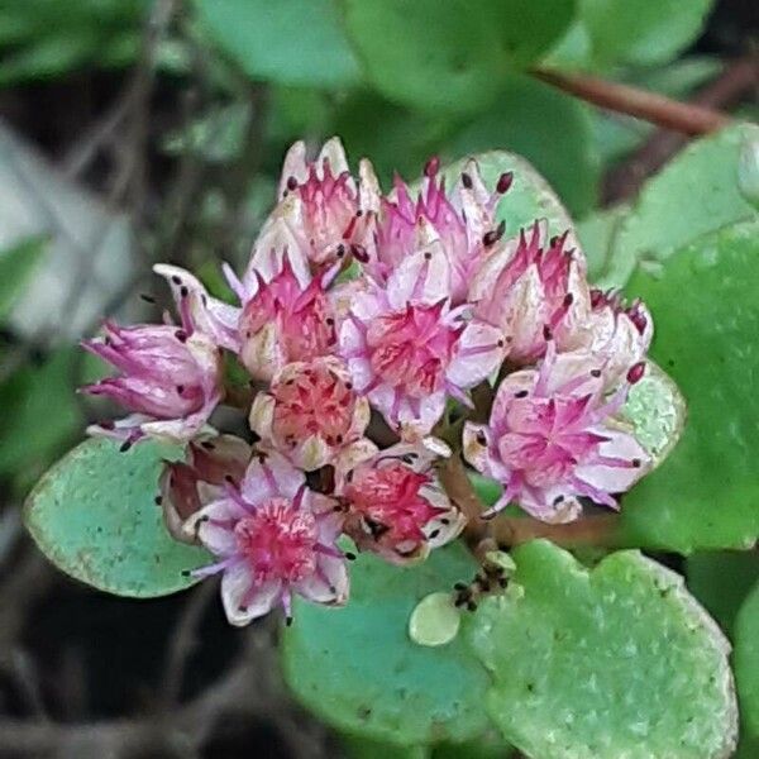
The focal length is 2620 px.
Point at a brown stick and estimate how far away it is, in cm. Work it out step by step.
Position in the image: (636, 101)
Edges: (533, 71), (725, 124)
Span in the image = sqrt((725 - 533)^2 + (124 - 71)^2) = 199 px
Physical span ≈ 1.9 cm
Depth = focal length * physical span / span in the image = 2620 * 1.9 / 199 = 25.0 cm
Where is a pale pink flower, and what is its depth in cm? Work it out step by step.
Position in the image: (415, 344)
Edges: (410, 258), (423, 435)
Span in the image = sqrt((423 - 410)^2 + (435 - 258)^2) = 177 px
Physical span ≈ 1.2 cm
Depth = focal length * physical span / span in the image = 2620 * 1.2 / 177 = 17.8 cm
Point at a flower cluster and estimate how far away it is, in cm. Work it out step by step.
Position in the image: (377, 381)
Edges: (94, 431), (640, 305)
Span in the image = sqrt((640 - 94)^2 + (431 - 305)^2) = 560 px
Physical span ≈ 3.9 cm
Depth = focal length * physical span / span in the image = 2620 * 3.9 / 560 = 18.2 cm
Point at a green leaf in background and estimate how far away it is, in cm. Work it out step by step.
Position in the image: (386, 658)
Edges: (297, 602), (485, 729)
Span in the image = sqrt((485 - 297)^2 + (729 - 602)^2) = 227 px
Physical span ≈ 1.7 cm
Depth = focal length * physical span / span in the image = 2620 * 1.7 / 227 = 19.6 cm
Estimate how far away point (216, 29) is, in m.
0.243
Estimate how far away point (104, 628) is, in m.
0.322
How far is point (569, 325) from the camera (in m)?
0.184
